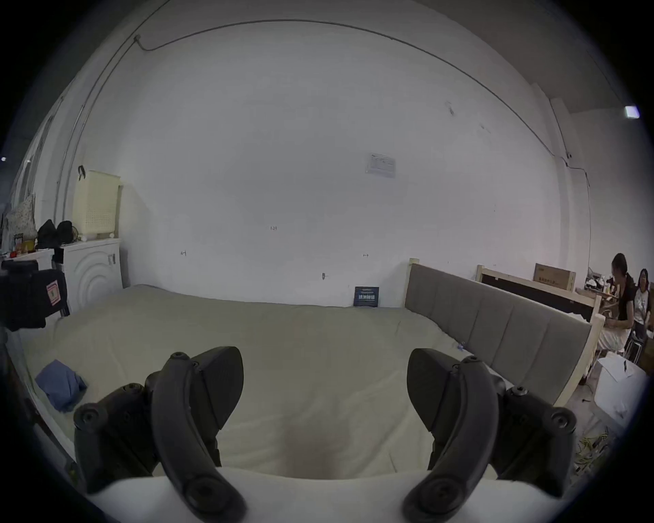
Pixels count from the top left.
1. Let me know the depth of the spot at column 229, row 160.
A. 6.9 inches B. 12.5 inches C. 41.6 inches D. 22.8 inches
C. 41.6 inches
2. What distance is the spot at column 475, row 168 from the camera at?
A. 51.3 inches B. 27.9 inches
A. 51.3 inches
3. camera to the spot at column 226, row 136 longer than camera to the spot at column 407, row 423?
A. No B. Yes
B. Yes
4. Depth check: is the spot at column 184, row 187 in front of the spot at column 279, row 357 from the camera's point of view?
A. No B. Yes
A. No
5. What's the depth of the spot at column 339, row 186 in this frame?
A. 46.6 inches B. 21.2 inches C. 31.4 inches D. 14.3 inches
A. 46.6 inches
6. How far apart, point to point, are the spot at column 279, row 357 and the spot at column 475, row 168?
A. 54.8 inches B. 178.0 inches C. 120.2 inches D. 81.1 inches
D. 81.1 inches
